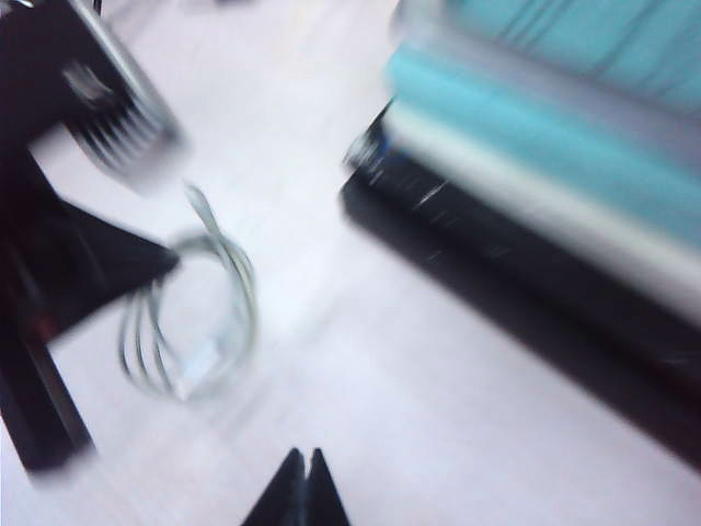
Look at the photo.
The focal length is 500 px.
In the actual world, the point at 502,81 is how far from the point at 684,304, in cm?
11.2 centimeters or so.
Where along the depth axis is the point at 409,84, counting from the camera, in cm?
The depth is 22.5 centimeters.
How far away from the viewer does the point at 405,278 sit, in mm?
It's 285 millimeters away.
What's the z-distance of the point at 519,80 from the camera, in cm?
It's roughly 19.7 centimeters from the lens.
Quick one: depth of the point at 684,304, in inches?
7.6 inches, roughly.
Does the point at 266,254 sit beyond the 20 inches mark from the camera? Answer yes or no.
no
